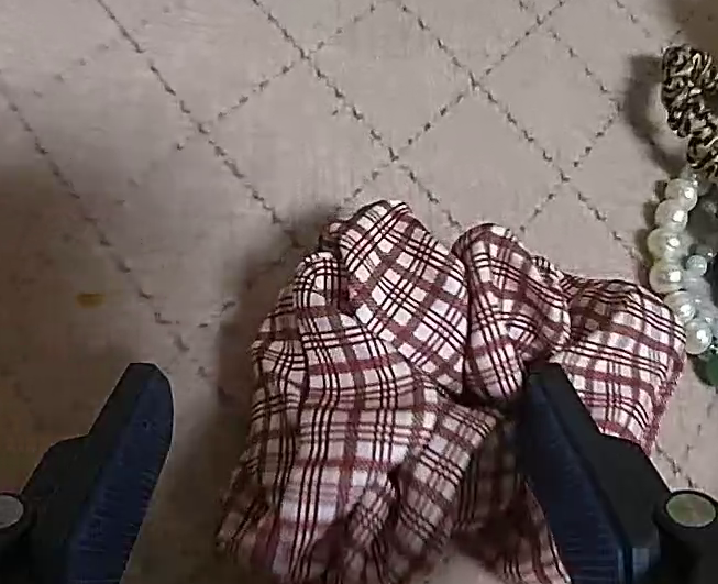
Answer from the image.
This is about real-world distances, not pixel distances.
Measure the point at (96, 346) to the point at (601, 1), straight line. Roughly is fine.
The direct distance between the point at (96, 346) and the point at (601, 1) works out to 180 mm.
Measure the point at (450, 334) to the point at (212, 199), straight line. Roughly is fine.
The direct distance between the point at (450, 334) and the point at (212, 199) works out to 62 mm.
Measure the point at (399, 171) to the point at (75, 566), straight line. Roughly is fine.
The direct distance between the point at (399, 171) and the point at (75, 566) works out to 116 mm.
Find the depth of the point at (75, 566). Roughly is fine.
The point at (75, 566) has a depth from the camera of 71 mm.
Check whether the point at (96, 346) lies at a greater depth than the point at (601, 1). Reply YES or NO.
NO
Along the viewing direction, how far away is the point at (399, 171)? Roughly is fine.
From the lens, the point at (399, 171) is about 159 mm away.
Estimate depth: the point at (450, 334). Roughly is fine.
The image puts the point at (450, 334) at a depth of 118 mm.
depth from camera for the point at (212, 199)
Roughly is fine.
The camera's distance to the point at (212, 199) comes out to 146 mm.
